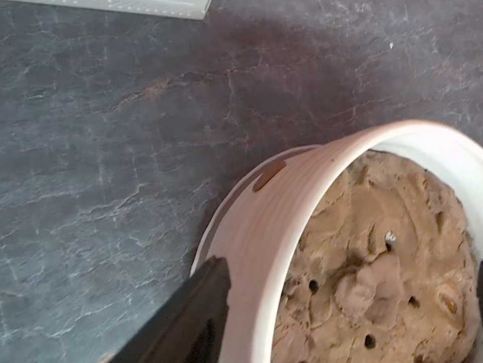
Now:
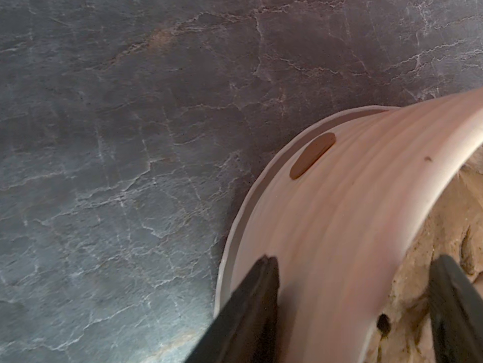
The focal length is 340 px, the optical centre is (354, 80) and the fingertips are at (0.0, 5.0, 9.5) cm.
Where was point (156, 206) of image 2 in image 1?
[141, 221]
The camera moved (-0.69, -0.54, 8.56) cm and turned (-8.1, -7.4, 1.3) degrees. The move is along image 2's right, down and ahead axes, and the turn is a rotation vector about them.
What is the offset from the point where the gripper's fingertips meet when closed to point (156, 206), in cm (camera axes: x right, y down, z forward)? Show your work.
In image 1: (141, 221)
Lens distortion: small
Without the rotation = (141, 221) rotated by (8.1, 7.4, -1.3) degrees = (208, 164)
Parallax in x = 208 - 156 = 52 px
Pixels from centre = 208 - 354 = -146 px
Depth = (focal length * move right - pixels from centre * move ahead) / parallax = (340 * (-0.69) - (-146) * 8.56) / 52 = (-234.6 - (-1249.76)) / 52 = 1015.16 / 52 = 19.5 cm
Right of the camera: about -11.3 cm
Down from the camera: about 6.8 cm
Offset = (right, down, depth) - fingertips = (-11.3, 6.8, 19.5) - (0.0, 5.0, 9.5) = (-11.3, 1.8, 10.0) cm
Is that point where the fingertips would close? no
